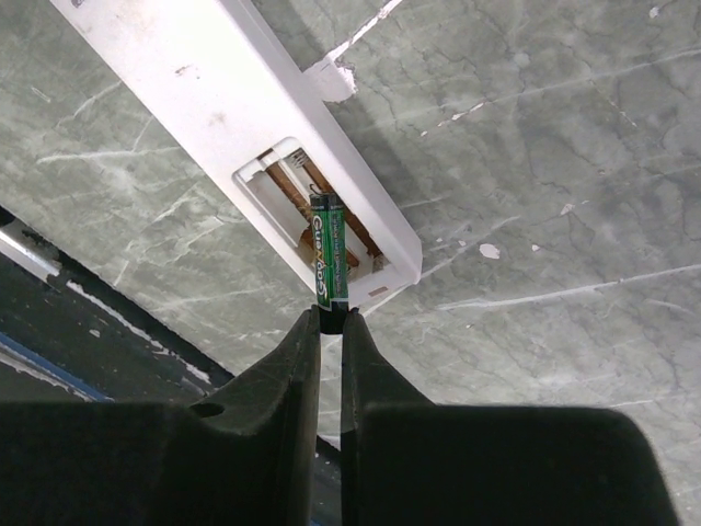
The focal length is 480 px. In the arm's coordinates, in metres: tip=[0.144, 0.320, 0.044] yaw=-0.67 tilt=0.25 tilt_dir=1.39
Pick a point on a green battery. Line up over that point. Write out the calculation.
Green battery: pixel (328, 221)
Spot straight below the gripper: (347, 256)
Gap right in the image ≈ -0.001 m
Gap up in the image ≈ 0.032 m
Image right, in the arm's axes = (cos(yaw), sin(yaw)) = (cos(-0.67), sin(-0.67)) = (0.784, -0.621)
Image up, in the arm's axes = (-sin(yaw), cos(yaw)) = (0.621, 0.784)
Move = gap right * image right + gap up * image up = -0.001 * (0.784, -0.621) + 0.032 * (0.621, 0.784) = (0.019, 0.026) m
Goal = tip + move = (0.144, 0.320) + (0.019, 0.026) = (0.163, 0.346) m
Distance to move = sqrt(0.019^2 + 0.026^2) = 0.032 m
Already lined up (within 0.02 m)? 0.032 >= 0.02, so no
